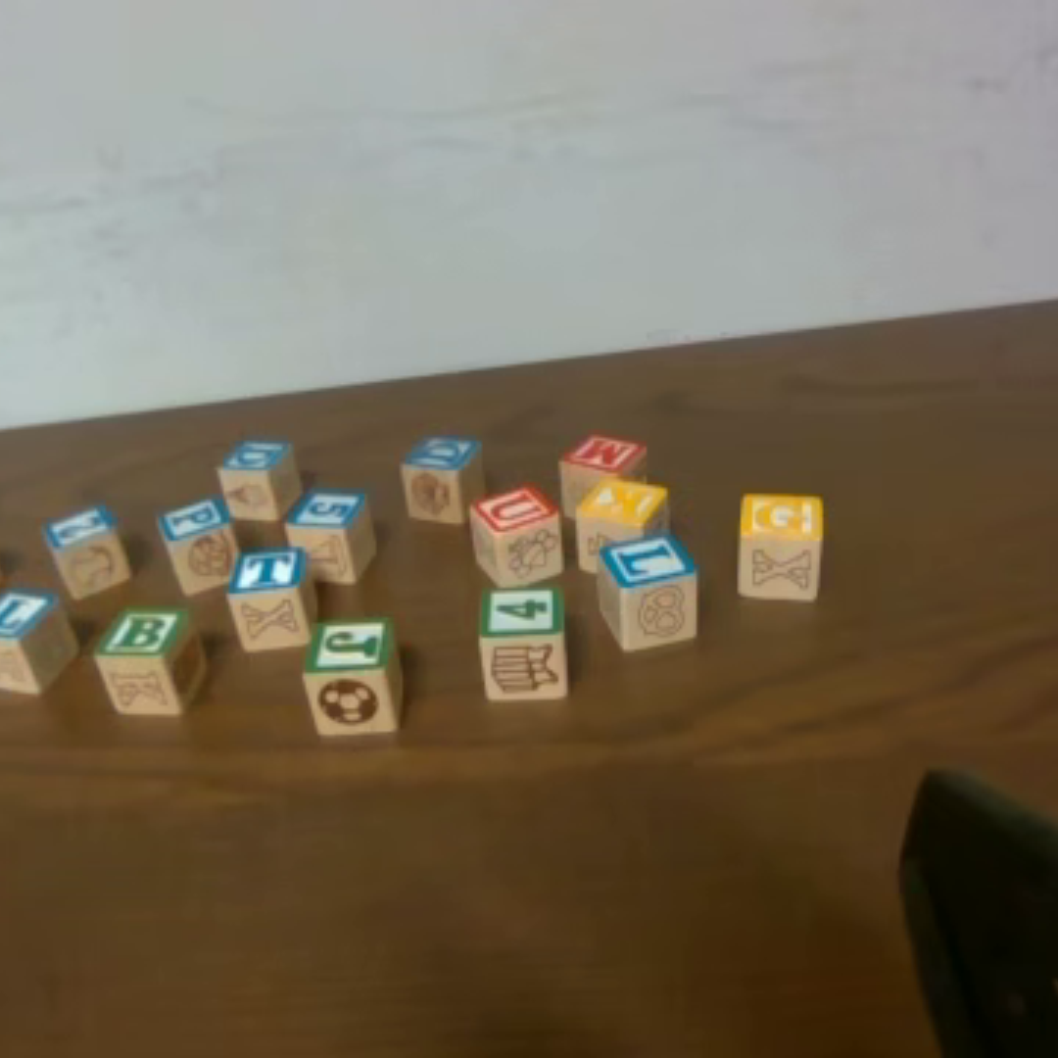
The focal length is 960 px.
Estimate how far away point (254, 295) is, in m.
0.596
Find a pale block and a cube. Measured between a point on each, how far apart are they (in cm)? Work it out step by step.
Pale block: at (330, 518), depth ~ 42.1 cm
Cube: at (148, 656), depth ~ 35.8 cm
Gap in the image plane ~ 8.2 cm
Depth gap = 42.1 - 35.8 = 6.3 cm
Total distance = sqrt(gap in the image plane**2 + depth gap**2) = sqrt(8.2**2 + 6.3**2) = 10.3 cm
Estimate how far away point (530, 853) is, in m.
0.292
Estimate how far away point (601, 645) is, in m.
0.369
